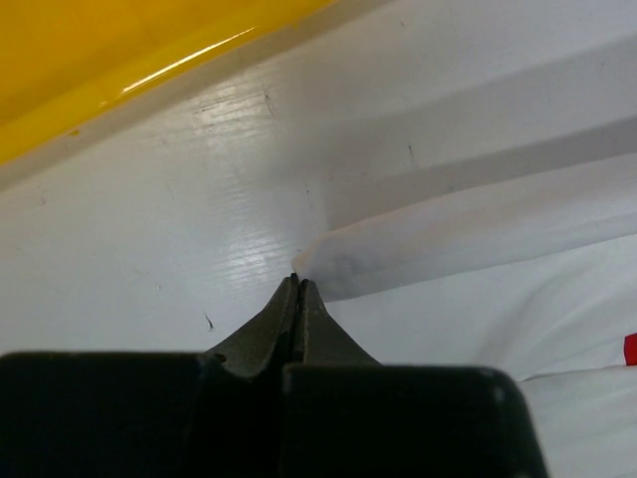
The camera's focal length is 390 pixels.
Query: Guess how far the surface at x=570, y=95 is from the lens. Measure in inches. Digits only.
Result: 8.8
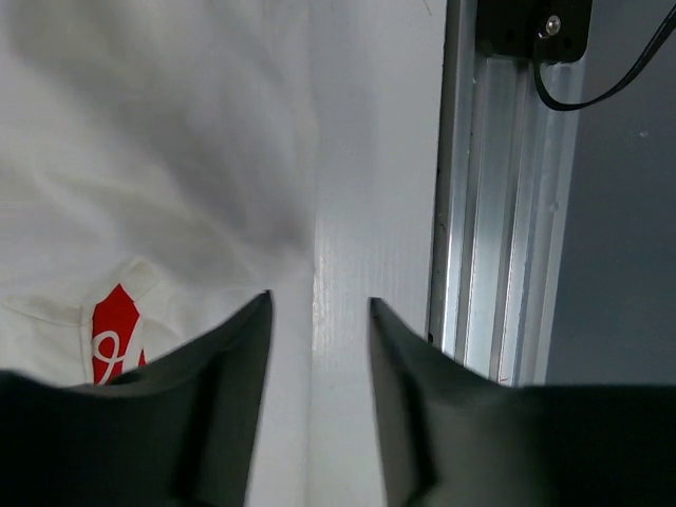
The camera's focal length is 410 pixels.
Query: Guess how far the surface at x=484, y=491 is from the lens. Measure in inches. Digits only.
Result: 1.6
